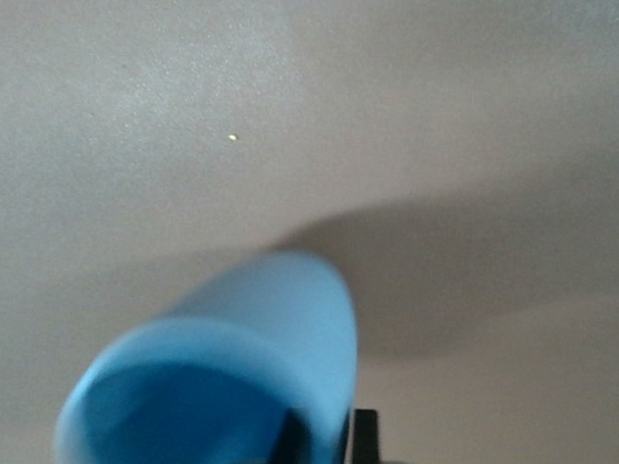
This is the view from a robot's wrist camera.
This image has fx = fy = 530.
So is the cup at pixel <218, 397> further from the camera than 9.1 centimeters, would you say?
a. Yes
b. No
a.
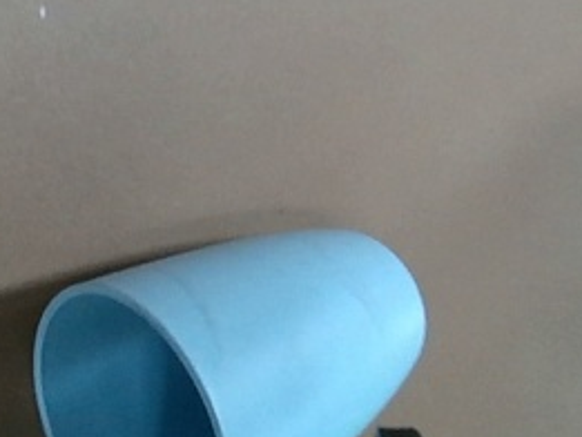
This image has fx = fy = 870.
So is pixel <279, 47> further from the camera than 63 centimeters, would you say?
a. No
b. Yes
a.
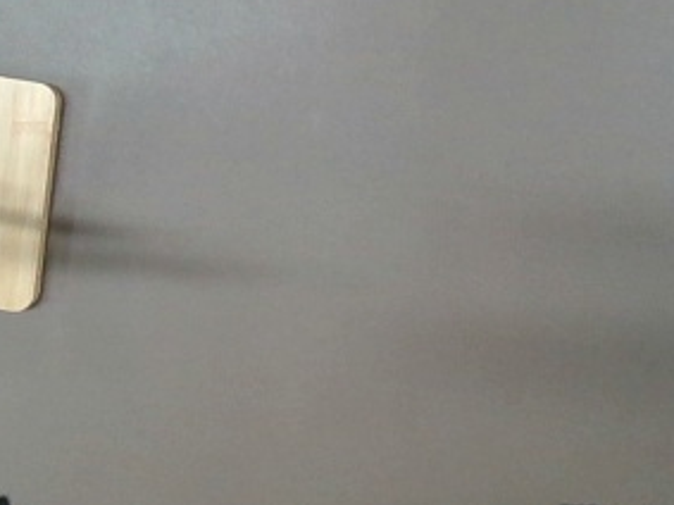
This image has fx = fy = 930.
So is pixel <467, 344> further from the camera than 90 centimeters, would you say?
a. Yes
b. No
b.
